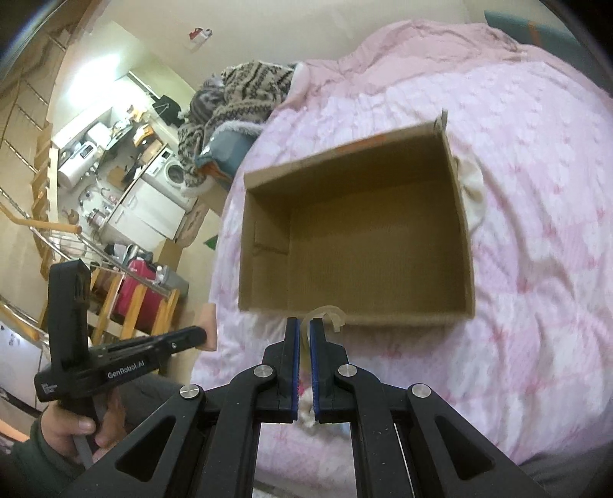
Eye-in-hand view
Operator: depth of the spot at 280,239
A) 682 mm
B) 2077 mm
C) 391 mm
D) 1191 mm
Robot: C
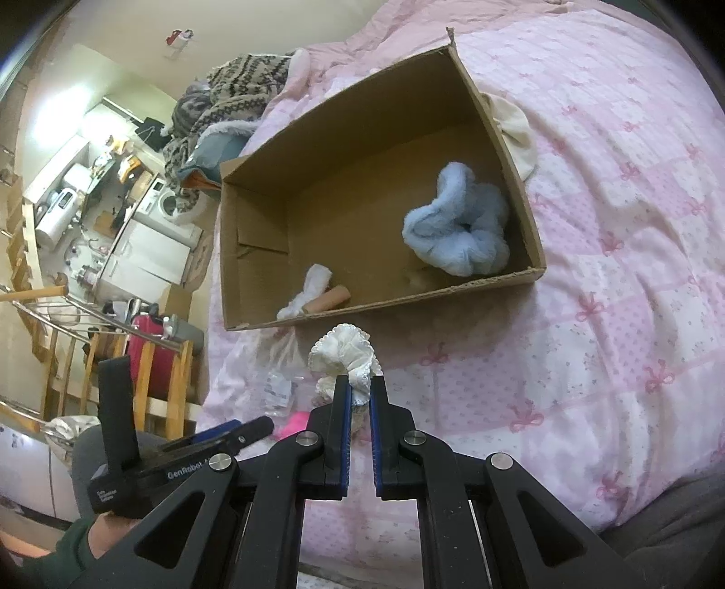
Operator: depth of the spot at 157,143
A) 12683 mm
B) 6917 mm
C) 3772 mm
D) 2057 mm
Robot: D
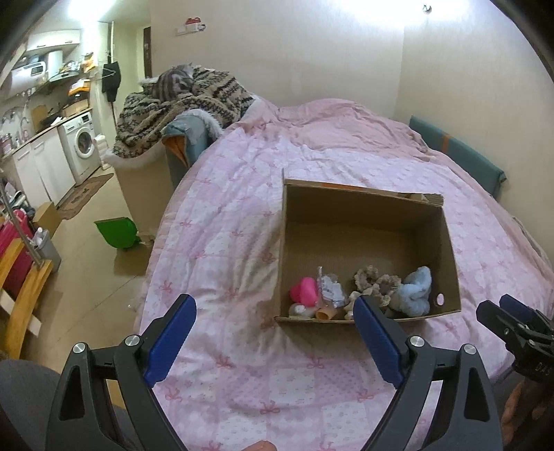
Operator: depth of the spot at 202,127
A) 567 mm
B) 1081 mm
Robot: A
